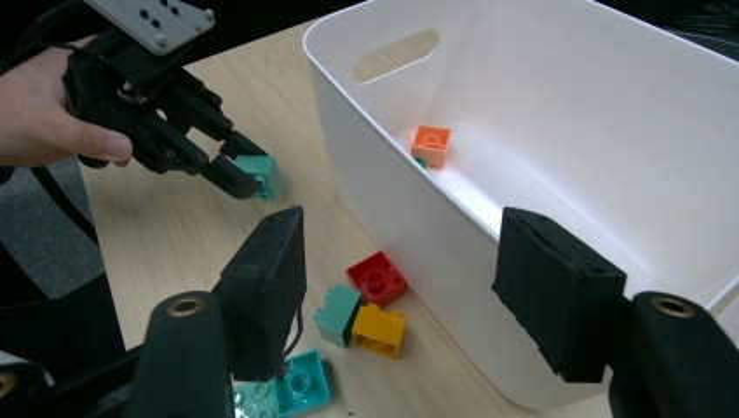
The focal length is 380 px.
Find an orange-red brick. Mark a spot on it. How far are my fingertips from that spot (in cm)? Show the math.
Where the fingertips would meet: pixel (398, 230), depth: about 11.2 cm
Orange-red brick: pixel (431, 145), depth: about 34.3 cm
Forward = object depth - fingertip depth = 34.3 - 11.2 = 23.1 cm
Right of the fingertips: about 4.8 cm
Down from the fingertips: about -6.4 cm
Distance = sqrt(forward^2 + right^2 + down^2) = sqrt(23.1^2 + 4.8^2 + (-6.4)^2) = 24.4 cm
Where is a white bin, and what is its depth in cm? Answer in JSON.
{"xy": [539, 131], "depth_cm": 32.3}
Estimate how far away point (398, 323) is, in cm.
24.3
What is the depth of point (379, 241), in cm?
28.7
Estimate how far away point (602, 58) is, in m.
0.254
